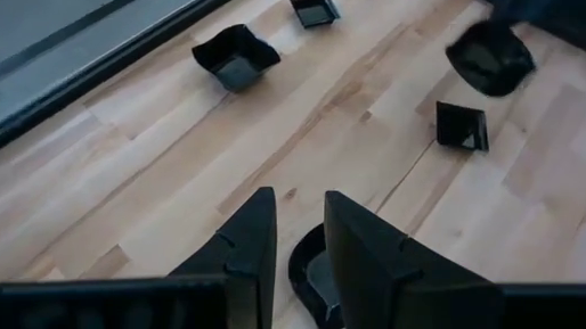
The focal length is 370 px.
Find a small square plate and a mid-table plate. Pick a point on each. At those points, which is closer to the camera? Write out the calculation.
Small square plate: pixel (462, 124), depth ≈ 45.1 cm
Mid-table plate: pixel (308, 274), depth ≈ 35.9 cm
Comparison: 35.9 < 45.1
Closer to the camera: mid-table plate
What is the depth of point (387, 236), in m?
0.076
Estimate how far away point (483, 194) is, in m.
0.420
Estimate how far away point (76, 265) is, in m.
0.361
